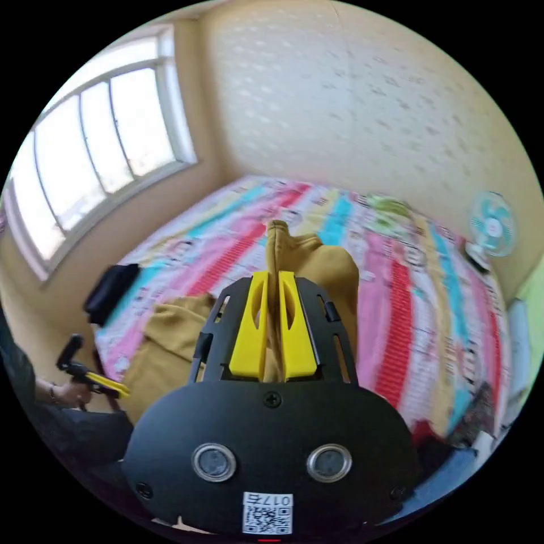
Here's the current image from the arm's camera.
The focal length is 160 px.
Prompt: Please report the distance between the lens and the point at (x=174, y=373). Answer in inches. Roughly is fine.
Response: Estimated at 15 in.

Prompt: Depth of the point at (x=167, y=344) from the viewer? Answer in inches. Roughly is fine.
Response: Close to 18 in.

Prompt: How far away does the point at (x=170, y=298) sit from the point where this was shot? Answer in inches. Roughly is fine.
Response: The point at (x=170, y=298) sits about 22 in away.

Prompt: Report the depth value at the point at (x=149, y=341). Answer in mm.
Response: The camera is 462 mm from the point at (x=149, y=341).

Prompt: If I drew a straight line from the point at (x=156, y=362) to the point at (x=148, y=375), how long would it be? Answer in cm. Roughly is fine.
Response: About 6 cm apart.

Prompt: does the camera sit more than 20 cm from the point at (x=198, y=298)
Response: Yes

